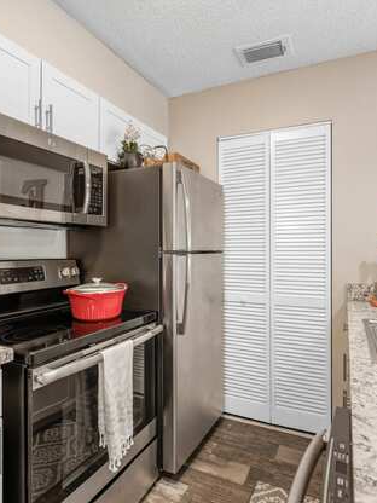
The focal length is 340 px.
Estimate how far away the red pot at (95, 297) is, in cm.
155.6
